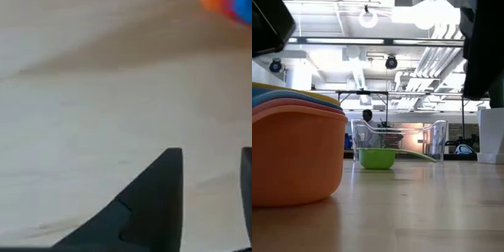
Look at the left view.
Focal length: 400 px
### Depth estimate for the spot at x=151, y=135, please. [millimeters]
about 158 mm

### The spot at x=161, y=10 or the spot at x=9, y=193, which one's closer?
the spot at x=161, y=10

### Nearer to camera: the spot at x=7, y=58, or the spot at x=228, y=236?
the spot at x=7, y=58

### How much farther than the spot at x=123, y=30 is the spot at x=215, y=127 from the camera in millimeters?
about 21 mm

